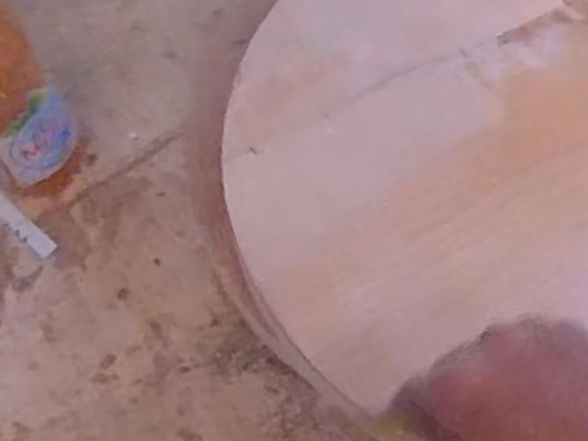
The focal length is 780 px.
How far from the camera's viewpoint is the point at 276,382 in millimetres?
595

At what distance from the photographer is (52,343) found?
61.8cm

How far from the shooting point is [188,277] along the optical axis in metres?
0.632

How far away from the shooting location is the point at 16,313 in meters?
0.628

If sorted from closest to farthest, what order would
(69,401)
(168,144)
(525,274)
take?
1. (525,274)
2. (69,401)
3. (168,144)

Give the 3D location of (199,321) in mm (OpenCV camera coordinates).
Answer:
(-75, 80, 617)

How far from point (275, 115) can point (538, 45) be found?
0.216m

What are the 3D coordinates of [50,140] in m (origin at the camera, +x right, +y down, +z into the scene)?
(-0.187, -0.061, 0.599)

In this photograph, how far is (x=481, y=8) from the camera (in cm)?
63.4

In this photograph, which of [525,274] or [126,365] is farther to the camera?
[126,365]

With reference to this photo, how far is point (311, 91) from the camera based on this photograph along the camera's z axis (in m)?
0.602

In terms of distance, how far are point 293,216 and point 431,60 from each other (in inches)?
6.88

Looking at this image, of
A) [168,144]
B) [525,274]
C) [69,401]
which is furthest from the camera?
[168,144]

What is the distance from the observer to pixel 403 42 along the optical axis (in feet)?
2.042

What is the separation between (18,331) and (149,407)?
12.6 centimetres

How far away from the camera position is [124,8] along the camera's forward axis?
29.67 inches

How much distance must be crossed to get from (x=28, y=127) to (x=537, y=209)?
0.376 meters

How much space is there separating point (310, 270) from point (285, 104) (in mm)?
139

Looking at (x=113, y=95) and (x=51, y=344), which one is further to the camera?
(x=113, y=95)

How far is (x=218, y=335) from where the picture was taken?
612mm

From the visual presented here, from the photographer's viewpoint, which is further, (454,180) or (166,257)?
(166,257)

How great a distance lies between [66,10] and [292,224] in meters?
0.355

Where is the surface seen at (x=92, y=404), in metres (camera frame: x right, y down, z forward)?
(-0.153, 0.141, 0.594)
